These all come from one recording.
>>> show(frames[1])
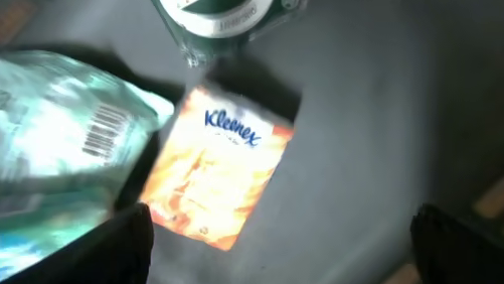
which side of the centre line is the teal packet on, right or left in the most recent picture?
Left.

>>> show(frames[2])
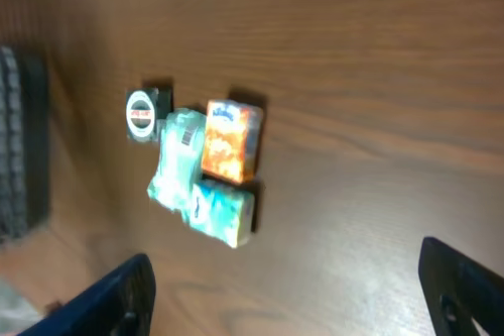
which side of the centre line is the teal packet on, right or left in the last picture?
Left.

